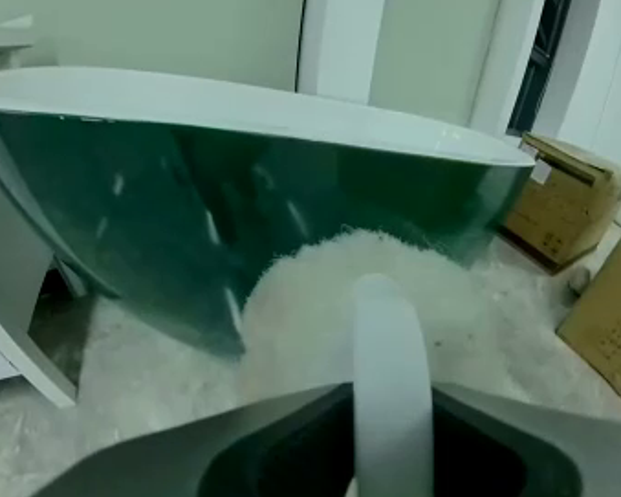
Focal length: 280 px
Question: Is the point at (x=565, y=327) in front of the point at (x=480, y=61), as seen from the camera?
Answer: Yes.

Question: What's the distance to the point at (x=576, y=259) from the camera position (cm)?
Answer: 103.1 centimetres.

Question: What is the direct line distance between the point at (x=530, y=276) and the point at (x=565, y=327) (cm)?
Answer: 34.5 centimetres.

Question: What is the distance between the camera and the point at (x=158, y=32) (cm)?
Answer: 69.2 centimetres.

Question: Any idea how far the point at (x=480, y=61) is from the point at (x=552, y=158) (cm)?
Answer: 66.5 centimetres.

